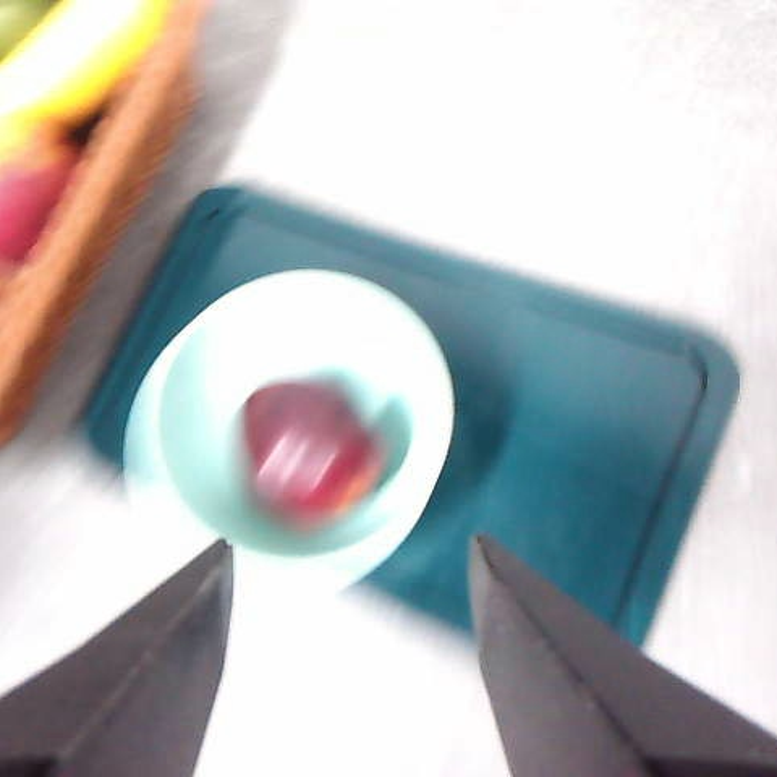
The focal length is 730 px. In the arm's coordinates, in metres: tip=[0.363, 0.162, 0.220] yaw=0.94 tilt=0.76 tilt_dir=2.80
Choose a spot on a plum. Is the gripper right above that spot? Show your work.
Plum: at (314, 460)
Spot straight below the gripper: (467, 620)
Offset right in the picture ≈ -0.048 m
Offset up in the picture ≈ 0.054 m
Picture right, in the arm's axes = (cos(yaw), sin(yaw)) = (cos(0.94), sin(0.94)) = (0.590, 0.808)
Picture up, in the arm's axes = (-sin(yaw), cos(yaw)) = (-0.808, 0.590)
Move = offset right · picture right + offset up · picture up = -0.048 · (0.590, 0.808) + 0.054 · (-0.808, 0.590) = (-0.072, -0.007) m
Goal = tip + move = (0.363, 0.162) + (-0.072, -0.007) = (0.291, 0.155) m
Distance to move = √((-0.072)² + (-0.007)²) = 0.072 m
Lined up (within 0.02 m)? 0.072 ≥ 0.02, so no
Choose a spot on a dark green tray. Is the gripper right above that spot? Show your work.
Dark green tray: at (596, 403)
Spot straight below the gripper: (467, 620)
Offset right in the picture ≈ 0.058 m
Offset up in the picture ≈ 0.087 m
Picture right, in the arm's axes = (cos(yaw), sin(yaw)) = (cos(0.94), sin(0.94)) = (0.590, 0.808)
Picture up, in the arm's axes = (-sin(yaw), cos(yaw)) = (-0.808, 0.590)
Move = offset right · picture right + offset up · picture up = 0.058 · (0.590, 0.808) + 0.087 · (-0.808, 0.590) = (-0.036, 0.098) m
Goal = tip + move = (0.363, 0.162) + (-0.036, 0.098) = (0.327, 0.260) m
Distance to move = √((-0.036)² + 0.098²) = 0.104 m
Lined up (within 0.02 m)? 0.104 ≥ 0.02, so no
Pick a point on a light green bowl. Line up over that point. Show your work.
Light green bowl: at (300, 322)
Spot straight below the gripper: (467, 620)
Offset right in the picture ≈ -0.061 m
Offset up in the picture ≈ 0.118 m
Picture right, in the arm's axes = (cos(yaw), sin(yaw)) = (cos(0.94), sin(0.94)) = (0.590, 0.808)
Picture up, in the arm's axes = (-sin(yaw), cos(yaw)) = (-0.808, 0.590)
Move = offset right · picture right + offset up · picture up = -0.061 · (0.590, 0.808) + 0.118 · (-0.808, 0.590) = (-0.131, 0.020) m
Goal = tip + move = (0.363, 0.162) + (-0.131, 0.020) = (0.232, 0.182) m
Distance to move = √((-0.131)² + 0.020²) = 0.133 m
Lined up before moving (within 0.02 m)? 0.133 ≥ 0.02, so no
